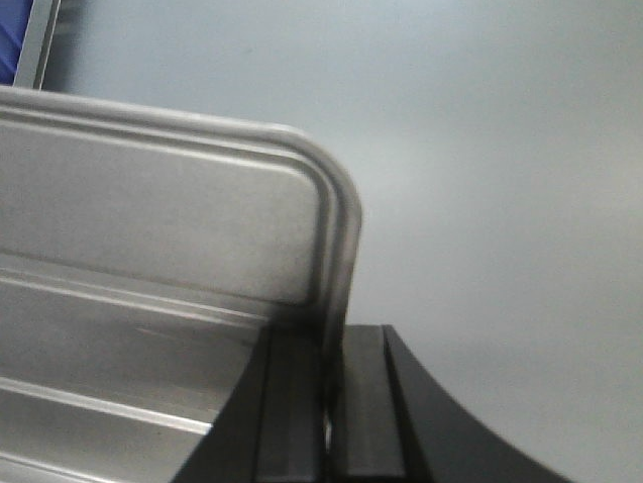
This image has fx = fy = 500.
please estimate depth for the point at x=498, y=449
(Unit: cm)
7.0
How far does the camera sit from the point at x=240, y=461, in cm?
6.9
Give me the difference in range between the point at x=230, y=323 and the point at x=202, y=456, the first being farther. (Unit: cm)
5.0
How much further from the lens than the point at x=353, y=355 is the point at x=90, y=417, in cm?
4.6
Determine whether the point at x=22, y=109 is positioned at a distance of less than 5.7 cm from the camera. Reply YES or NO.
NO
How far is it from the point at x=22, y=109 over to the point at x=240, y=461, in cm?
9.1
